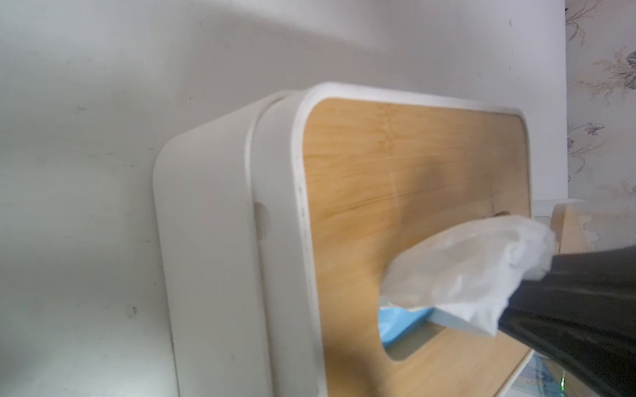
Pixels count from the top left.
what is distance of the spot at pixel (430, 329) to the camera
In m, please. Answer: around 0.128m
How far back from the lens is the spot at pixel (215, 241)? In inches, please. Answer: around 4.0in
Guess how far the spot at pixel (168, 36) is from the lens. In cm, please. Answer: around 13.5cm
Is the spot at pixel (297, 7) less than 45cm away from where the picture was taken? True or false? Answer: true
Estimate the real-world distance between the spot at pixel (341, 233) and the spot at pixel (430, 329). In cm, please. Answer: around 5.9cm
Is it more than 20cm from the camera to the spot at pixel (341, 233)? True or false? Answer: false
